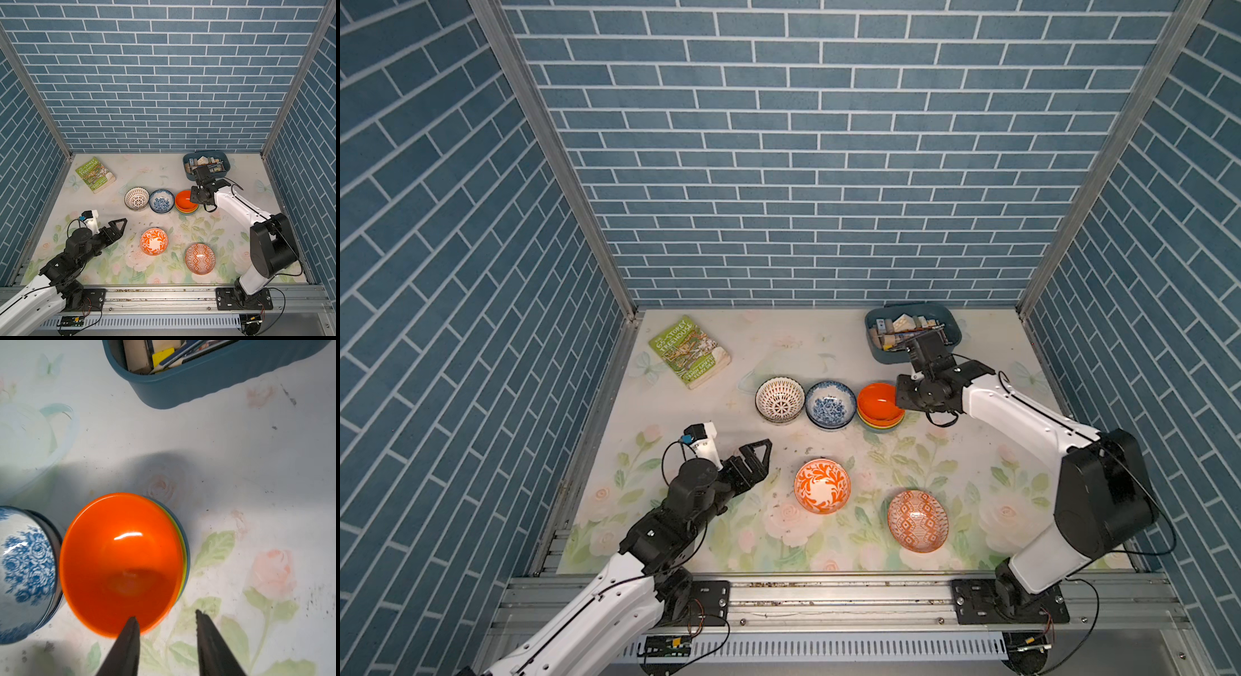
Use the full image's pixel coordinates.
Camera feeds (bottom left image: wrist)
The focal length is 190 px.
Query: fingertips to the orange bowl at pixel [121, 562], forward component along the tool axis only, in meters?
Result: 0.09
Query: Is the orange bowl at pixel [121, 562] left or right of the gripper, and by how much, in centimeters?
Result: 4 left
